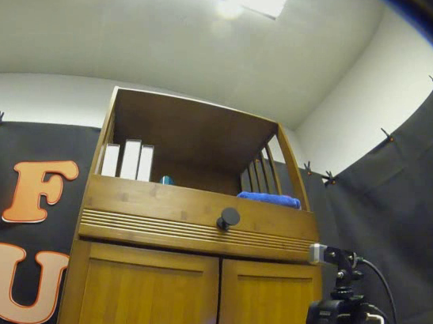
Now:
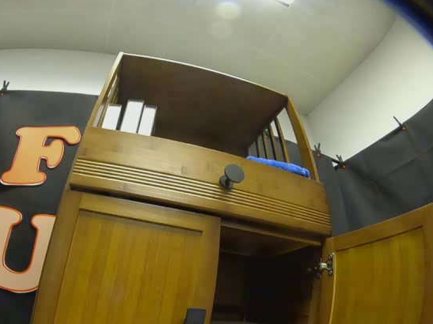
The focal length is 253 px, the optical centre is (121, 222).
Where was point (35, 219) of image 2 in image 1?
[39, 256]
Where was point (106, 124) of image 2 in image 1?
[106, 167]
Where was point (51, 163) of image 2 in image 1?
[51, 200]
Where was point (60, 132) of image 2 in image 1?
[58, 167]
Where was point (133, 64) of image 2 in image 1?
[128, 99]
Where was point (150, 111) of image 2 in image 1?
[148, 151]
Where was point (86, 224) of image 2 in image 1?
[97, 271]
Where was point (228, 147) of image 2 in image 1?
[221, 178]
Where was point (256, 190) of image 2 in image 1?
[250, 228]
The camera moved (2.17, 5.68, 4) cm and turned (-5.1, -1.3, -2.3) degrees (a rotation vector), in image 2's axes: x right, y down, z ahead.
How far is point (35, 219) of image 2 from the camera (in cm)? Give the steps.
In image 1: (39, 256)
Lens distortion: too large to triangulate
Estimated depth ≈ 88.2 cm
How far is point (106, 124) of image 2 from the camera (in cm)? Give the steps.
In image 1: (106, 167)
Lens distortion: too large to triangulate
Estimated depth ≈ 61.3 cm
